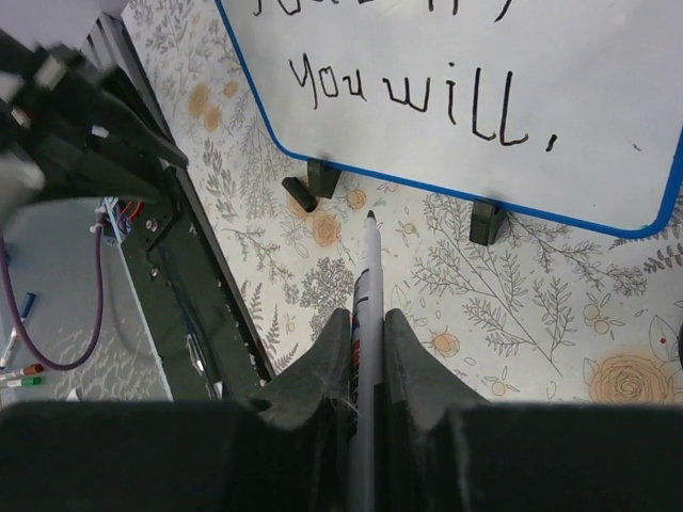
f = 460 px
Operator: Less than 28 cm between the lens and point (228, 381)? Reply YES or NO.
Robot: NO
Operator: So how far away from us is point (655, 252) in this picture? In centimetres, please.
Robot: 25.3 cm
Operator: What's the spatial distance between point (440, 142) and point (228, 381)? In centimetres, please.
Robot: 30.4 cm
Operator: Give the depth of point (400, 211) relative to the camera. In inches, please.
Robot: 14.2 in
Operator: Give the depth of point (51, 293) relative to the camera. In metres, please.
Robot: 0.693 m
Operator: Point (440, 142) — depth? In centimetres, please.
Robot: 28.5 cm
